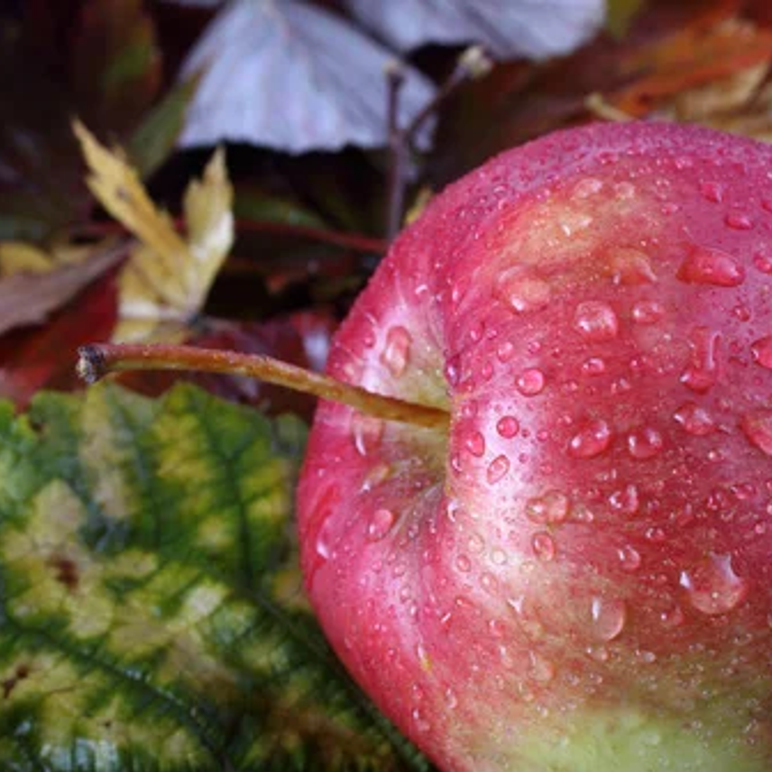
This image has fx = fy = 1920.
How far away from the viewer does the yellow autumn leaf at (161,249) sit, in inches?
9.6 inches.

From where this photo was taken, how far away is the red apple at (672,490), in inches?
6.6 inches.

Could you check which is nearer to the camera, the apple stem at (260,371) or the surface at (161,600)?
The apple stem at (260,371).

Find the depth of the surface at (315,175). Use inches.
10.6 inches.

